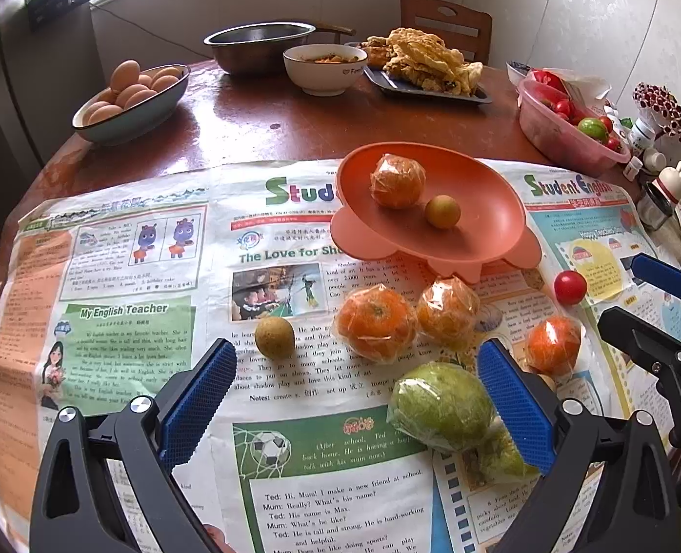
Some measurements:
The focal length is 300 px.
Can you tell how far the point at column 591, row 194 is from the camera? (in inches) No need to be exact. 11 inches.
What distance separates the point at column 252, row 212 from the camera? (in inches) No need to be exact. 9 inches.
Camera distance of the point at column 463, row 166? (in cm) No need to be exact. 25 centimetres.
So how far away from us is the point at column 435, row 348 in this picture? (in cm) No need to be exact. 18 centimetres.
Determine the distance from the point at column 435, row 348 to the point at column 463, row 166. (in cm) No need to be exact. 17 centimetres.
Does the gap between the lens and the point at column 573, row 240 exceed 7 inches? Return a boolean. True
